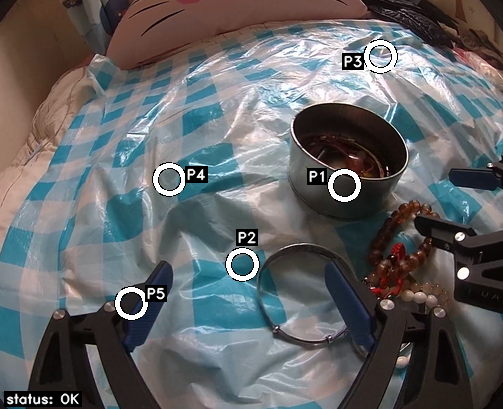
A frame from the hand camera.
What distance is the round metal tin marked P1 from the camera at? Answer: Approximately 122 mm.
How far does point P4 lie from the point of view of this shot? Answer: Approximately 186 mm.
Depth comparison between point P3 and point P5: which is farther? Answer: Point P3.
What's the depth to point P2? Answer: Approximately 142 mm.
